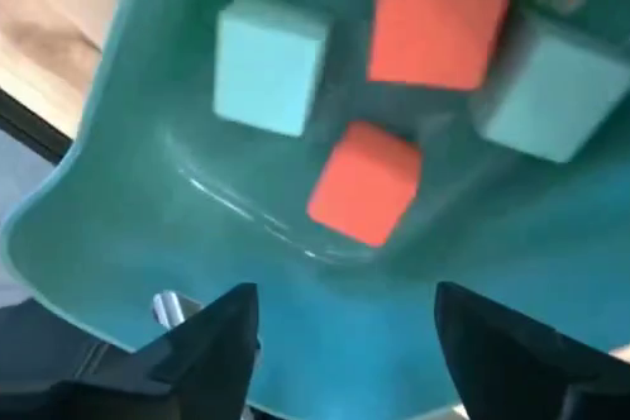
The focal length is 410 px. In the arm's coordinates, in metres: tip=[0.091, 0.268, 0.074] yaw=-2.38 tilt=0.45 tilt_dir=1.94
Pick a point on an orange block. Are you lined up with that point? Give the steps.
Orange block: pixel (364, 191)
Spot straight below the gripper: (368, 188)
Offset right in the image ≈ -0.001 m
Offset up in the image ≈ -0.002 m
Image right, in the arm's axes = (cos(yaw), sin(yaw)) = (cos(-2.38), sin(-2.38)) = (-0.724, -0.690)
Image up, in the arm's axes = (-sin(yaw), cos(yaw)) = (0.690, -0.724)
Move = offset right × image right + offset up × image up = -0.001 × (-0.724, -0.690) + (-0.002) × (0.690, -0.724) = (-0.001, 0.002) m
Target = tip + move = (0.091, 0.268) + (-0.001, 0.002) = (0.090, 0.270) m
Distance to move = √((-0.001)² + 0.002²) = 0.002 m
Lined up (within 0.02 m)? 0.002 < 0.02, so yes
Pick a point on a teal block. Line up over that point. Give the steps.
Teal block: pixel (272, 33)
Spot straight below the gripper: (368, 188)
Offset right in the image ≈ -0.030 m
Offset up in the image ≈ 0.050 m
Image right, in the arm's axes = (cos(yaw), sin(yaw)) = (cos(-2.38), sin(-2.38)) = (-0.724, -0.690)
Image up, in the arm's axes = (-sin(yaw), cos(yaw)) = (0.690, -0.724)
Move = offset right × image right + offset up × image up = -0.030 × (-0.724, -0.690) + 0.050 × (0.690, -0.724) = (0.056, -0.016) m
Target = tip + move = (0.091, 0.268) + (0.056, -0.016) = (0.147, 0.252) m
Distance to move = √(0.056² + (-0.016)²) = 0.058 m
Lined up already (within 0.02 m)? 0.058 ≥ 0.02, so no
